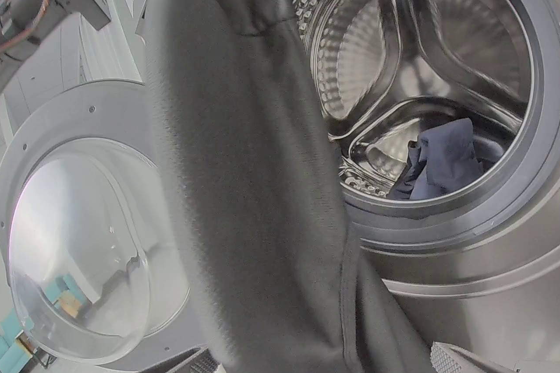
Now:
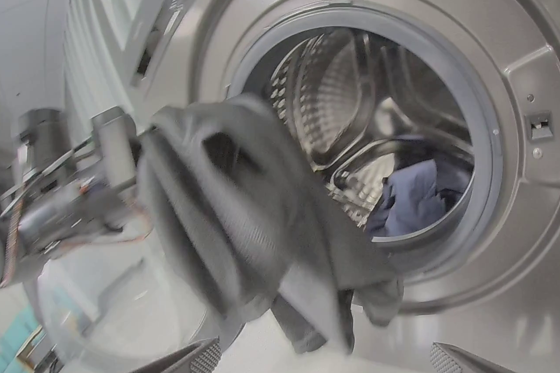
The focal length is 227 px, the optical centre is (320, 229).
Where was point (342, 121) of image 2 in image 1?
[364, 81]
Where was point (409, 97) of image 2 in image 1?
[439, 53]
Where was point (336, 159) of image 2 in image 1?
[354, 127]
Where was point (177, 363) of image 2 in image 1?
on the gripper
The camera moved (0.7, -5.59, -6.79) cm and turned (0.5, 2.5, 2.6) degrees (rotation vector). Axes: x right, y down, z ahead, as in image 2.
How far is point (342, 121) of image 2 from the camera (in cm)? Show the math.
In image 1: (364, 81)
Lens distortion: too large to triangulate
Depth by eye ≈ 49.3 cm
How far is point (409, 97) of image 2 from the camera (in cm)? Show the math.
In image 1: (439, 53)
Lens distortion: too large to triangulate
Depth by eye ≈ 38.3 cm
